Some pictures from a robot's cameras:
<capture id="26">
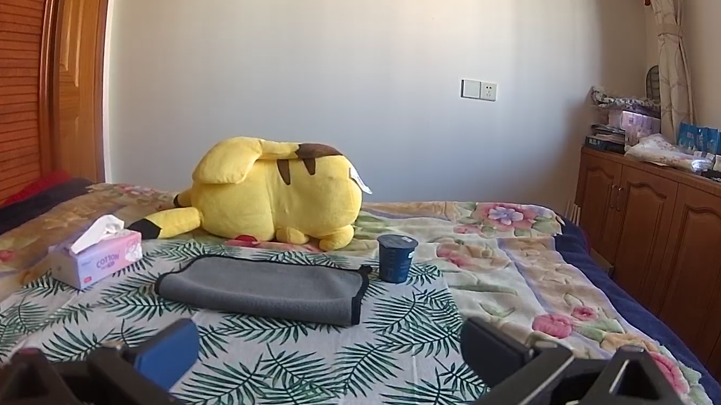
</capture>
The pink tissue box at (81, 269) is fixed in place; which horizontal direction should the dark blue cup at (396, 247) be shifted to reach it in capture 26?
left

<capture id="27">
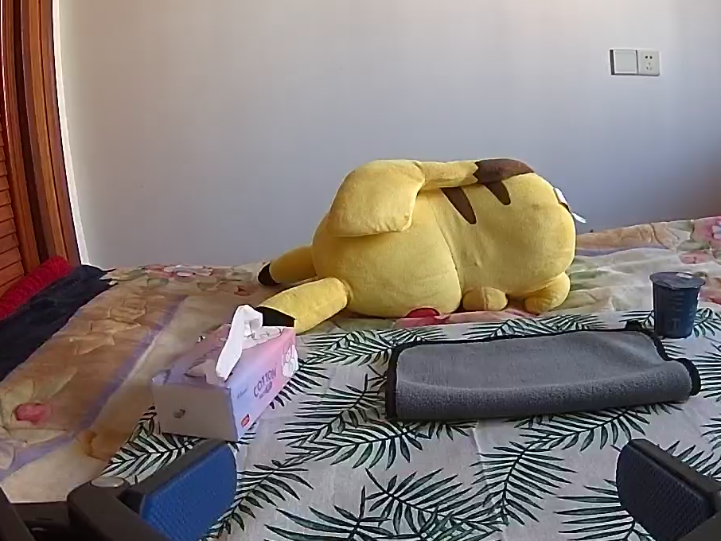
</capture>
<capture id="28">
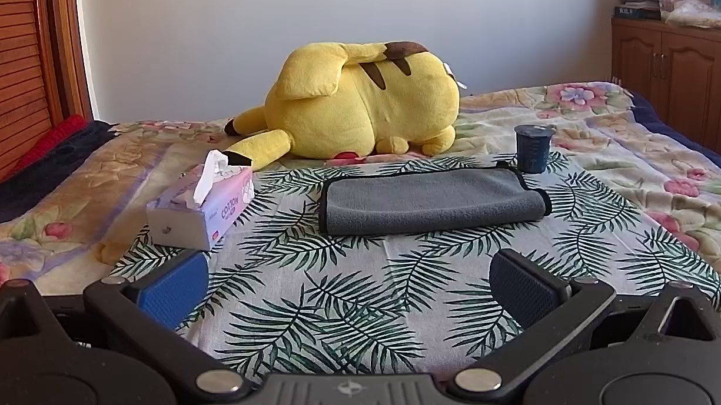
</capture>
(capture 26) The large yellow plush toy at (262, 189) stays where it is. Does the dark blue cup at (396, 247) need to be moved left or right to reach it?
left

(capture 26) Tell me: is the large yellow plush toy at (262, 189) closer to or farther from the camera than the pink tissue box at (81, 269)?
farther

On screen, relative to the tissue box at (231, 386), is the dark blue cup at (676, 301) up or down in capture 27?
up

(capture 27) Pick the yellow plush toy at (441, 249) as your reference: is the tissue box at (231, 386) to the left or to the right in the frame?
left

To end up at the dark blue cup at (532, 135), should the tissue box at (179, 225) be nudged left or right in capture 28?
right

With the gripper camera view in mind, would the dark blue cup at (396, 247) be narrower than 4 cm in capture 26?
no

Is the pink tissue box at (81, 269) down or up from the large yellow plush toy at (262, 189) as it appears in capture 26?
down

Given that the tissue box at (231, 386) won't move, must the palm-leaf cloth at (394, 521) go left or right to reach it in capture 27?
left

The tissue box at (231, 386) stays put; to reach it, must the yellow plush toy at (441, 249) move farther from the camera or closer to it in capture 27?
closer

